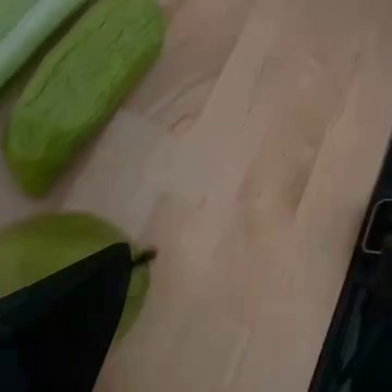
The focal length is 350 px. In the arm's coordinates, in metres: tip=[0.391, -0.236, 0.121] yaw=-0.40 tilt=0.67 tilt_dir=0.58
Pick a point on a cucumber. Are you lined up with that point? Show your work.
Cucumber: at (85, 88)
Spot straight below the gripper: (166, 266)
Error right in the image ≈ -0.054 m
Error up in the image ≈ 0.088 m
Image right, in the arm's axes = (cos(yaw), sin(yaw)) = (cos(-0.40), sin(-0.40)) = (0.921, -0.389)
Image up, in the arm's axes = (-sin(yaw), cos(yaw)) = (0.389, 0.921)
Move = error right · image right + error up · image up = -0.054 · (0.921, -0.389) + 0.088 · (0.389, 0.921) = (-0.016, 0.102) m
New position = tip + move = (0.391, -0.236) + (-0.016, 0.102) = (0.375, -0.134) m
Length of the move = √((-0.016)² + 0.102²) = 0.103 m
Lined up (within 0.02 m)? 0.103 ≥ 0.02, so no
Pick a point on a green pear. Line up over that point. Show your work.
Green pear: at (42, 267)
Spot straight below the gripper: (166, 266)
Error right in the image ≈ -0.069 m
Error up in the image ≈ -0.001 m
Image right, in the arm's axes = (cos(yaw), sin(yaw)) = (cos(-0.40), sin(-0.40)) = (0.921, -0.389)
Image up, in the arm's axes = (-sin(yaw), cos(yaw)) = (0.389, 0.921)
Move = error right · image right + error up · image up = -0.069 · (0.921, -0.389) + (-0.001) · (0.389, 0.921) = (-0.064, 0.026) m
New position = tip + move = (0.391, -0.236) + (-0.064, 0.026) = (0.327, -0.210) m
Length of the move = √((-0.064)² + 0.026²) = 0.069 m
Already lined up (within 0.02 m)? 0.069 ≥ 0.02, so no
